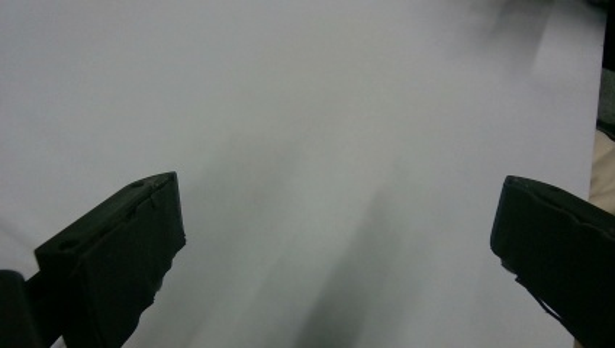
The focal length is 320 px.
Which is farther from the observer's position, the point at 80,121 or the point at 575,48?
the point at 575,48

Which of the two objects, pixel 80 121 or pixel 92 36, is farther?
pixel 92 36

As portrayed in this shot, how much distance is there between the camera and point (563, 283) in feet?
0.223

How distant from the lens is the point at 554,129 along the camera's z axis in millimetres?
212

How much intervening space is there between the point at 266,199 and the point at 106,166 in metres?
0.084

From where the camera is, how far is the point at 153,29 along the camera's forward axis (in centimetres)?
21.5

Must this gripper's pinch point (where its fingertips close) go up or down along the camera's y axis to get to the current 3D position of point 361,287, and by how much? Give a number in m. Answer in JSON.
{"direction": "down", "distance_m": 0.045}

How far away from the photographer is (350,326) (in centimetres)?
13.7

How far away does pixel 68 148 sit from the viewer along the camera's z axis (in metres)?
0.163

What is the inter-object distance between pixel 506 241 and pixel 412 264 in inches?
3.02

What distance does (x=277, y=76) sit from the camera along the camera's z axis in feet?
0.680

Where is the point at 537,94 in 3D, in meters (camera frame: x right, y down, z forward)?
(0.168, -0.058, 0.228)

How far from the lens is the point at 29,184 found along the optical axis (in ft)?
0.496

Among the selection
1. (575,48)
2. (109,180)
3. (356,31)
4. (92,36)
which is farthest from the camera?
(575,48)

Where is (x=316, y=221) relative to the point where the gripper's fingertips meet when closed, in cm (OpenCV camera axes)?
(-0.5, 1.6, 4.6)

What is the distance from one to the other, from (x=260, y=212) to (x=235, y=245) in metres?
0.020

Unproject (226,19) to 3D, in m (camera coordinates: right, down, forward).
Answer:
(-0.059, -0.114, 0.230)

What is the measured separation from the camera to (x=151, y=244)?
0.244 feet

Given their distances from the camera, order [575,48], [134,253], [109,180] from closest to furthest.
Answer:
[134,253] < [109,180] < [575,48]

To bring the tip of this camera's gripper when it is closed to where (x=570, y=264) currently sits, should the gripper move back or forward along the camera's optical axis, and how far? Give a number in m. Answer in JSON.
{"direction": "back", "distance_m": 0.047}

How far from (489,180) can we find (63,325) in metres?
0.200

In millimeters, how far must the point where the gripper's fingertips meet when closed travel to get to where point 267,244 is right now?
54

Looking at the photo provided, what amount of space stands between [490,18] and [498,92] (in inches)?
3.67

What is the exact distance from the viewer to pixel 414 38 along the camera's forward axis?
0.245 meters

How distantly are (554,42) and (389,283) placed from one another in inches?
10.34

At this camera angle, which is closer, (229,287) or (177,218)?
(177,218)

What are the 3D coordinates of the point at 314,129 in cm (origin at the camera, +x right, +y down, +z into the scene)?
(0.4, -2.7, 18.8)
